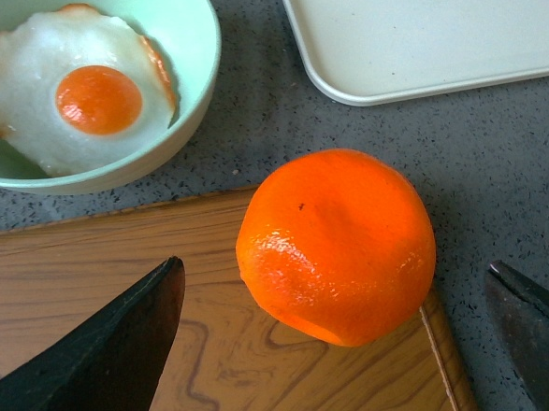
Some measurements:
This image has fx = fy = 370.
Input: Would it be false to say the fried egg located at (87, 97) is to the right of the orange located at (337, 243) from the camera's view?
Output: yes
Input: Does the fried egg located at (87, 97) lie within pixel columns width / 2 to width?
Output: no
Input: Is the claim 'the fried egg located at (87, 97) is nearer the camera than the orange located at (337, 243)' true?
Output: no
